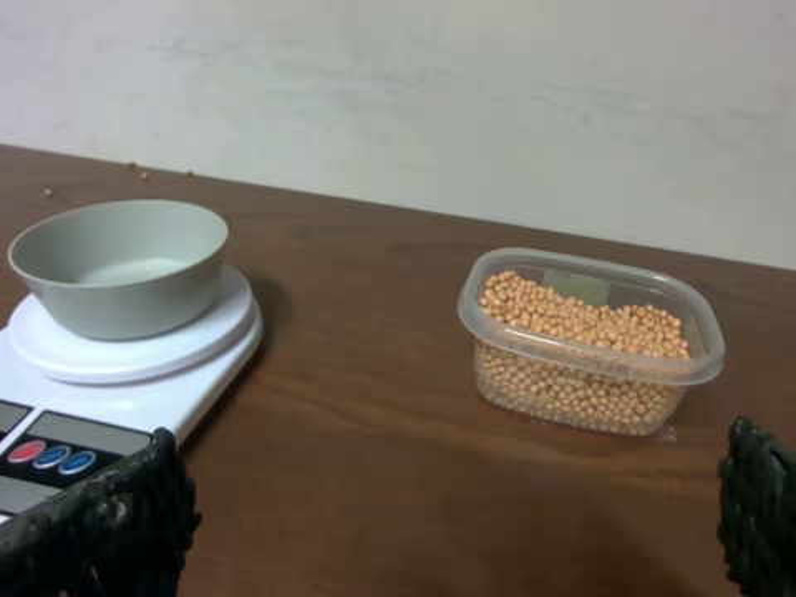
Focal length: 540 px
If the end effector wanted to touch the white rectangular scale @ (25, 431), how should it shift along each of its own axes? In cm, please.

left: 22.4 / down: 11.2 / forward: 15.3

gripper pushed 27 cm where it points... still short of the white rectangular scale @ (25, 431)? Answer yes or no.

no

